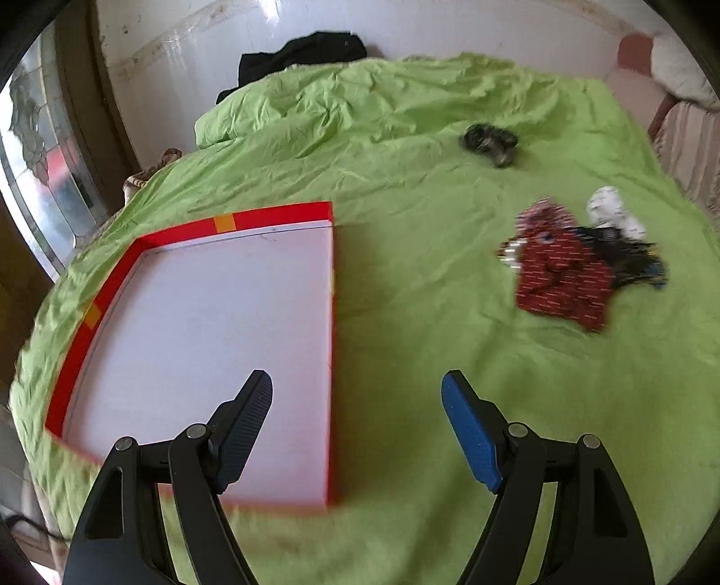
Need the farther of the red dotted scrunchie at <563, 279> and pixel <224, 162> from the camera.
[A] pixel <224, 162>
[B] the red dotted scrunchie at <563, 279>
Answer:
A
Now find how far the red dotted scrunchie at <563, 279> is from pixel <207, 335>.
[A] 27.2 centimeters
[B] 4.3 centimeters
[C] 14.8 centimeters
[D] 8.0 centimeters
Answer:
A
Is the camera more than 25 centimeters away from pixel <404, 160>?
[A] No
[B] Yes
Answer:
B
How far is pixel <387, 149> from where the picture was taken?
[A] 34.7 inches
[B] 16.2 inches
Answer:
B
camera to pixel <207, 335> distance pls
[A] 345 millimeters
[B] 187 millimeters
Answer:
B
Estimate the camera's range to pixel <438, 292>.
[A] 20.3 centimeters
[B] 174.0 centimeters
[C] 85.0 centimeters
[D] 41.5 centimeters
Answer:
A
